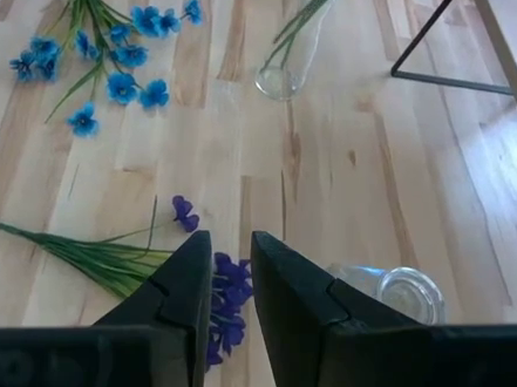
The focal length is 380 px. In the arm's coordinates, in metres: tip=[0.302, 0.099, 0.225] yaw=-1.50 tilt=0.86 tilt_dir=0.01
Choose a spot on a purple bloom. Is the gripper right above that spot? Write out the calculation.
Purple bloom: at (188, 219)
Spot straight below the gripper: (195, 344)
Offset right in the image: about -0.009 m
Offset up in the image: about 0.110 m
Image right, in the arm's axes = (cos(yaw), sin(yaw)) = (cos(-1.50), sin(-1.50)) = (0.071, -0.997)
Image up, in the arm's axes = (-sin(yaw), cos(yaw)) = (0.997, 0.071)
Move = offset right * image right + offset up * image up = -0.009 * (0.071, -0.997) + 0.110 * (0.997, 0.071) = (0.109, 0.017) m
Goal = tip + move = (0.302, 0.099) + (0.109, 0.017) = (0.411, 0.116) m
Length of the move = sqrt(0.109^2 + 0.017^2) = 0.110 m
Lined up (within 0.02 m)? 0.110 >= 0.02, so no
